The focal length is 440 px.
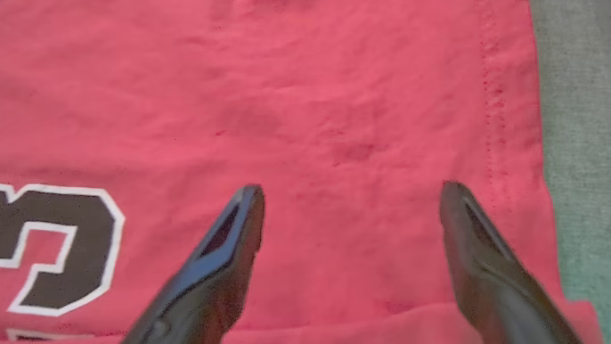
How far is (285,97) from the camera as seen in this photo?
148 mm

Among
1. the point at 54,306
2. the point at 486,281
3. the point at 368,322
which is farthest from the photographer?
the point at 54,306

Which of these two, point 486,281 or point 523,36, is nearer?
point 486,281

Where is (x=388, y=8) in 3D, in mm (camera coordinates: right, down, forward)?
(30, -60, 157)

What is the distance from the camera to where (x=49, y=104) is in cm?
17.0

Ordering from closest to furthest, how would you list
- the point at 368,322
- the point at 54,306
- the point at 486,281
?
the point at 486,281 → the point at 368,322 → the point at 54,306

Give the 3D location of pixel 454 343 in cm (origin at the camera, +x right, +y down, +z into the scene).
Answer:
(3.6, 4.2, 10.5)

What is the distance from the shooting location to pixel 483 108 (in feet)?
0.434

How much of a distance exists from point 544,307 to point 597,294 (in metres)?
0.069

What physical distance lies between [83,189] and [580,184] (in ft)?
0.528

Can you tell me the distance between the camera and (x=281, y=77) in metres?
0.154

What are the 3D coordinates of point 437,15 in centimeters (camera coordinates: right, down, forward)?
(4.6, -5.5, 14.9)

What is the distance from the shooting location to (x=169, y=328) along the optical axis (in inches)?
2.82

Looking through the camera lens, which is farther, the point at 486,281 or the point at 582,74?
the point at 582,74

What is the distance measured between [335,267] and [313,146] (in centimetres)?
3.8

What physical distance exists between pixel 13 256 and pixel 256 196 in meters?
0.095

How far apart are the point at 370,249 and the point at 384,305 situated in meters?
0.015

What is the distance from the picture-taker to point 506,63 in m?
0.134

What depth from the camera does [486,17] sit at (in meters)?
0.141

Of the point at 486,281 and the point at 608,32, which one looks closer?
the point at 486,281

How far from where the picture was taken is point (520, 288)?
7.2cm

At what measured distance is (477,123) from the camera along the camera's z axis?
0.131 m
